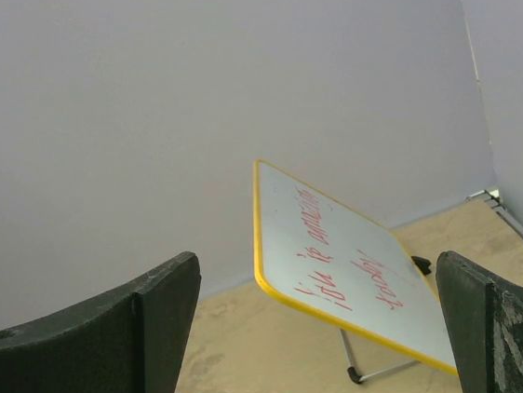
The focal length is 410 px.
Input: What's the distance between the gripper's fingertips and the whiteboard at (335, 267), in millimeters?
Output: 275 millimetres.
